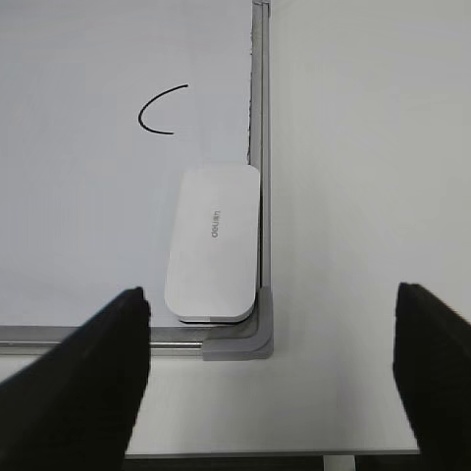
Question: If the gripper were to line up with the eraser at pixel (213, 240), would it shift left or right?
Answer: Left.

Question: How far ahead, along the approach direction, is the eraser at pixel (213, 240) from the gripper fingers, in cm?
Answer: 21.0 centimeters.

